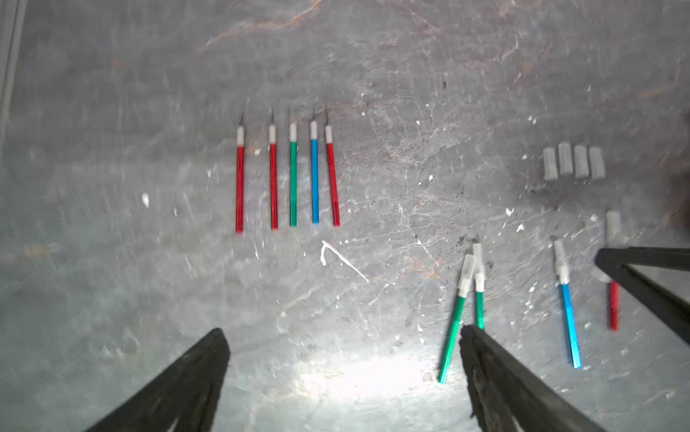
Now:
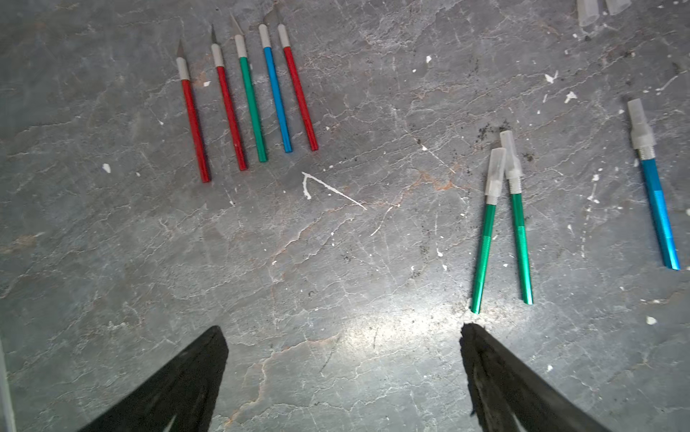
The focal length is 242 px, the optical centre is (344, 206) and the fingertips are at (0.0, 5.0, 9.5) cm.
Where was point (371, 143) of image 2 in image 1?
[380, 230]
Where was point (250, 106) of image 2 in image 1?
[291, 180]
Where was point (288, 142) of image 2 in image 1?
[316, 215]
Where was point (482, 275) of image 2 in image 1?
[449, 351]
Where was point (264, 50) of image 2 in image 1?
[311, 140]
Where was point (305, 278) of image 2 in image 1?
[308, 333]
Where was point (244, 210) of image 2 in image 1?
[266, 263]
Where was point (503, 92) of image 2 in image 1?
[478, 214]
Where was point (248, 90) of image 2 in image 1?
[292, 166]
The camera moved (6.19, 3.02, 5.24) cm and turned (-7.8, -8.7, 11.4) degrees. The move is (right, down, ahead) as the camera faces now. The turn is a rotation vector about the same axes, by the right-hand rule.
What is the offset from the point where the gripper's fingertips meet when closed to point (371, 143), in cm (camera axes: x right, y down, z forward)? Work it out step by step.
Same point in image 1: (380, 230)
Lens distortion: small
Without the rotation = (380, 230) rotated by (7.8, 8.7, -11.4) degrees = (419, 186)
Parallax in x = 419 - 371 = 48 px
Pixels from centre = 419 - 344 = 75 px
Depth = (focal length × move right - pixels from centre × move ahead) / parallax = (242 × 6.19 - 75 × 5.24) / 48 = (1497.98 - 393) / 48 = 1104.98 / 48 = 23.0 cm
Right of the camera ≈ 2.5 cm
Down from the camera ≈ -5.6 cm
Offset = (right, down, depth) - fingertips = (2.5, -5.6, 23.0) - (0.0, 5.0, 9.5) = (2.5, -10.6, 13.5) cm
If I closed now, would that point be between the fingertips? no
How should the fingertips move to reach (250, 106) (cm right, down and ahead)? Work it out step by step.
Same point in image 1: (291, 180)
Lens distortion: small
Without the rotation = (291, 180) rotated by (7.8, 8.7, -11.4) degrees = (320, 155)
Parallax in x = 320 - 250 = 70 px
Pixels from centre = 320 - 344 = -24 px
Depth = (focal length × move right - pixels from centre × move ahead) / parallax = (242 × 6.19 - (-24) × 5.24) / 70 = (1497.98 - (-125.76)) / 70 = 1623.74 / 70 = 23.2 cm
Right of the camera ≈ -9.1 cm
Down from the camera ≈ -9.0 cm
Offset = (right, down, depth) - fingertips = (-9.1, -9.0, 23.2) - (0.0, 5.0, 9.5) = (-9.1, -14.0, 13.7) cm
If I closed now, would that point be between the fingertips? no
